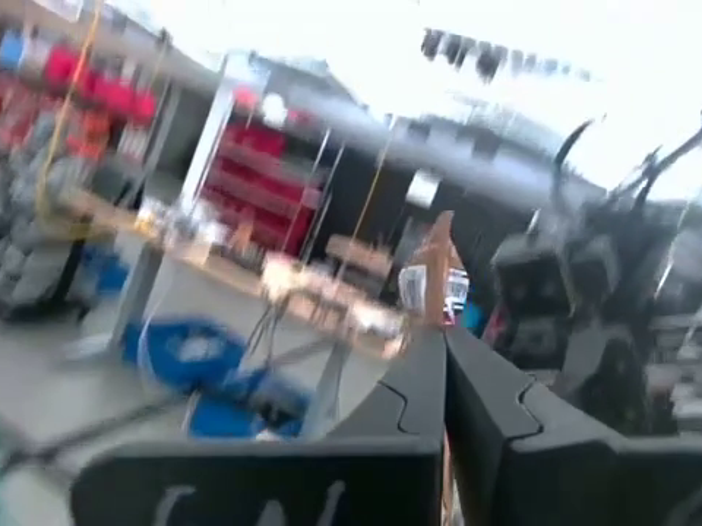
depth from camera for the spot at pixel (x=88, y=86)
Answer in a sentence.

I'd say 2.5 metres.

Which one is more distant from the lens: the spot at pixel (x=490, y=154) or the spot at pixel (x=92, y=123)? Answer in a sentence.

The spot at pixel (x=490, y=154) is more distant.

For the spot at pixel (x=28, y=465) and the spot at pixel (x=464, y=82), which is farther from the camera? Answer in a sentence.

The spot at pixel (x=464, y=82) is the farther one.

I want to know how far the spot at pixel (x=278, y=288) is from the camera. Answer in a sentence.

It's roughly 2.1 metres from the lens.

